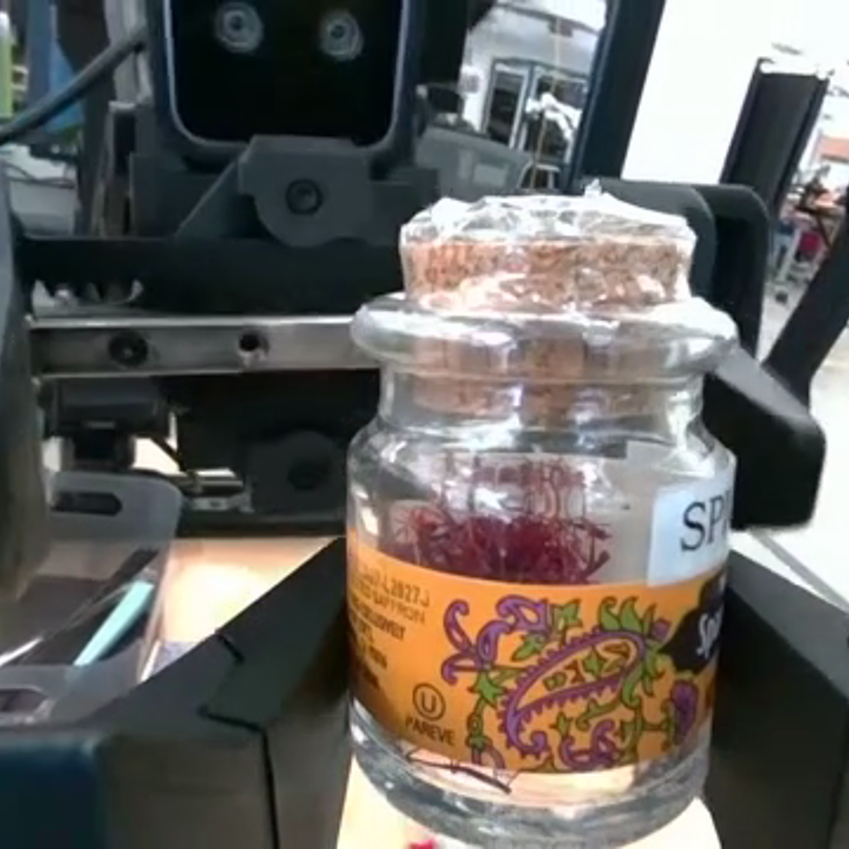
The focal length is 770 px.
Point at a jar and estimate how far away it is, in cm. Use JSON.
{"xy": [543, 472], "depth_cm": 6.9}
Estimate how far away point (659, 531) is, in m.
0.070
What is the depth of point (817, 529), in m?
2.876
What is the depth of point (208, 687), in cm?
6.5
